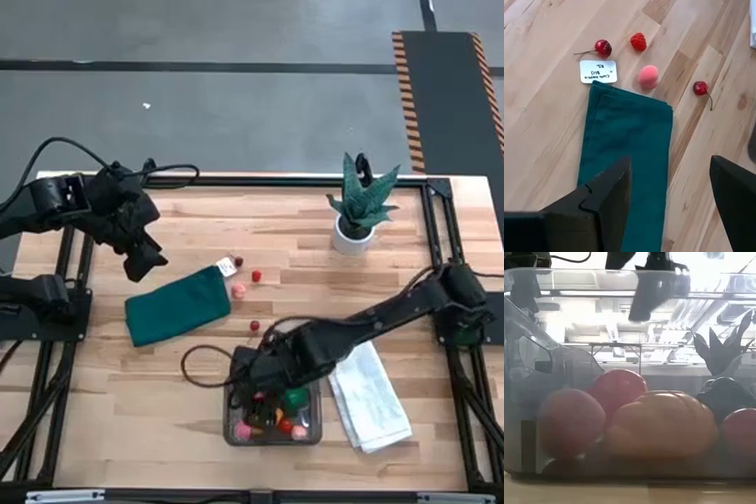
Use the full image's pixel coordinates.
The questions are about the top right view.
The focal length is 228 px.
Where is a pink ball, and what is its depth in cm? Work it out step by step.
Location: (649, 75)
Endpoints: (637, 78), (657, 78)
Span in pixels = 657 - 637 = 20 px
Physical span: about 2.9 cm
Depth = focal length * physical span / span in pixels = 228 * 2.9 / 20 = 33.1 cm
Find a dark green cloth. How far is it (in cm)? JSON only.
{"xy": [628, 129], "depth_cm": 31.8}
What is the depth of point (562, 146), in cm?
29.2
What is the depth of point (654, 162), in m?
0.326
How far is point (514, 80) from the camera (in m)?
0.283
